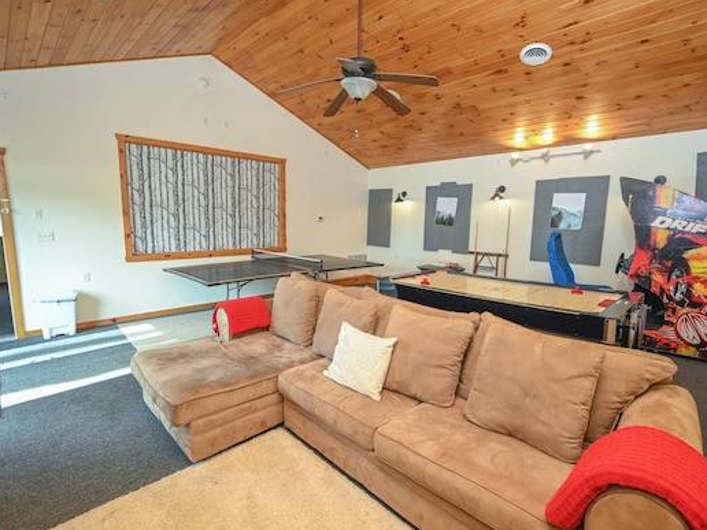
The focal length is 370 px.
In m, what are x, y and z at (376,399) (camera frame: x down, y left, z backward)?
(0.77, -0.13, -2.10)

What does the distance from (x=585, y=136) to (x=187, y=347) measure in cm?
557

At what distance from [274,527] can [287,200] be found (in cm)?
556

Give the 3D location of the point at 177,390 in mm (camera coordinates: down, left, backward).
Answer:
(732, 1025, -2107)

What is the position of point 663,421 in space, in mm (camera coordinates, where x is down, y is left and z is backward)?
(586, -1164, -1397)

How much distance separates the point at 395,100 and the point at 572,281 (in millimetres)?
3005

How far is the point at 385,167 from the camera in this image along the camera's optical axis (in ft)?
25.9

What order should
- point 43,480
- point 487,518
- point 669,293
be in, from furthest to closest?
point 669,293 > point 43,480 > point 487,518

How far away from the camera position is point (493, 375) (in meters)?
1.81

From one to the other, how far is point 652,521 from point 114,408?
10.6 ft

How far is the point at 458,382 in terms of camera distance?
82.5 inches

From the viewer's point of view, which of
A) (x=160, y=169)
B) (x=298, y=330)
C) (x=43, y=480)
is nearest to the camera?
(x=43, y=480)

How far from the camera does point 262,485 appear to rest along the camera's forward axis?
203 cm

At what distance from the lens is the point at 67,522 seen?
175cm

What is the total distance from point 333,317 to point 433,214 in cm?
501

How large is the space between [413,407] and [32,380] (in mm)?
3419

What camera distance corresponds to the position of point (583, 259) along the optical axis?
541 cm

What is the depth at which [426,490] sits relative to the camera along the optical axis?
1651 millimetres

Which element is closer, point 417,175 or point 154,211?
point 154,211

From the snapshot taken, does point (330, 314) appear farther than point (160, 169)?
No

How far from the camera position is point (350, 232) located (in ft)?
26.2

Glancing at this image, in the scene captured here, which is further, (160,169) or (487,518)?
(160,169)

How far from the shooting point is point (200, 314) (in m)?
5.48
